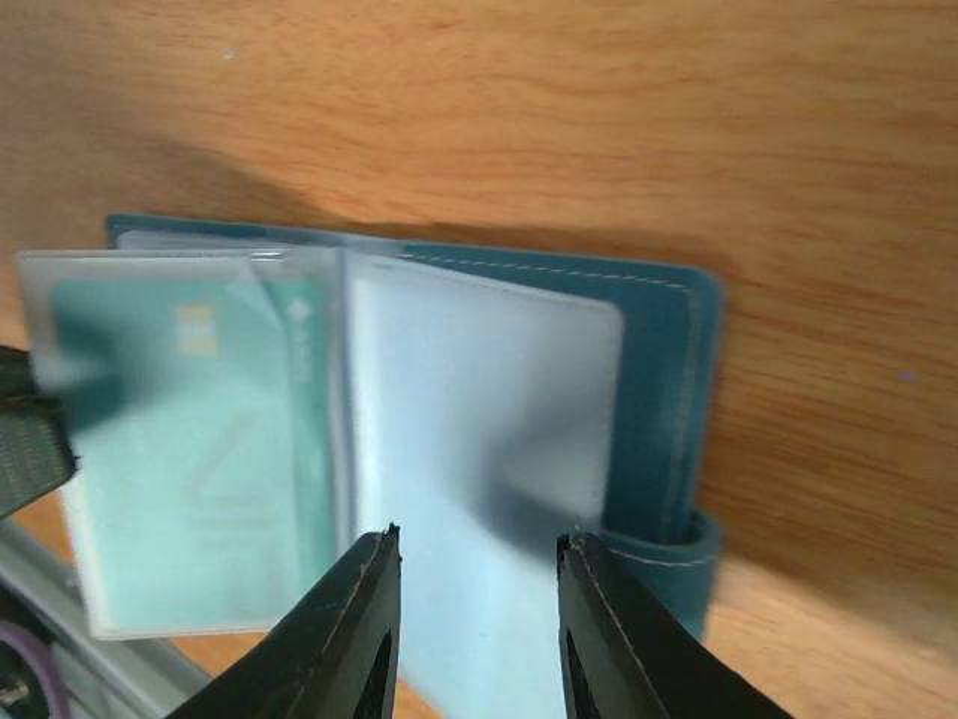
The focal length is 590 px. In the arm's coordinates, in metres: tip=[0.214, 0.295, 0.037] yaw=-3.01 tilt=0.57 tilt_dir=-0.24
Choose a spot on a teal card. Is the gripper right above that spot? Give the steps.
Teal card: pixel (187, 435)
Spot straight below the gripper: (529, 514)
Error right in the image ≈ -0.076 m
Error up in the image ≈ 0.006 m
Image right, in the arm's axes = (cos(yaw), sin(yaw)) = (cos(-3.01), sin(-3.01)) = (-0.991, -0.131)
Image up, in the arm's axes = (-sin(yaw), cos(yaw)) = (0.131, -0.991)
Move = error right × image right + error up × image up = -0.076 × (-0.991, -0.131) + 0.006 × (0.131, -0.991) = (0.076, 0.004) m
Target = tip + move = (0.214, 0.295) + (0.076, 0.004) = (0.290, 0.299) m
Distance to move = √(0.076² + 0.004²) = 0.076 m
Lined up (within 0.02 m)? 0.076 ≥ 0.02, so no
